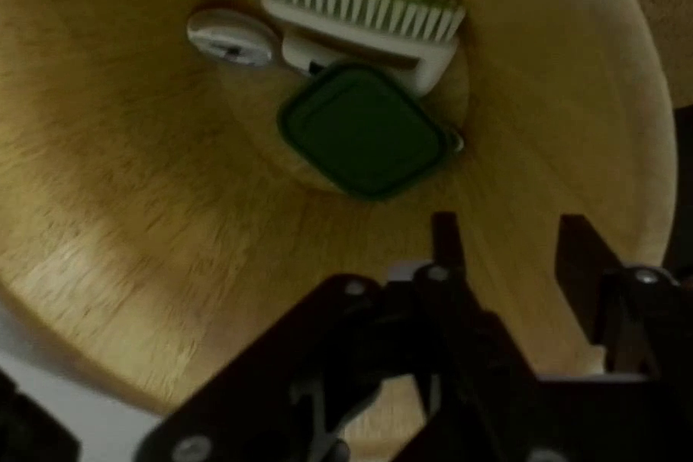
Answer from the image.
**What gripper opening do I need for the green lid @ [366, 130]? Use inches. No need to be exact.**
4 inches

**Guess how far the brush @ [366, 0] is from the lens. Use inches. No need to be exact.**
11 inches

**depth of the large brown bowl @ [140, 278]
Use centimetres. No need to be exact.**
31 centimetres

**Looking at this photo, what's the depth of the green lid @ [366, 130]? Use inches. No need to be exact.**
13 inches

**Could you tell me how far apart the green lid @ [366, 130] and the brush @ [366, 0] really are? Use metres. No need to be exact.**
0.08 metres

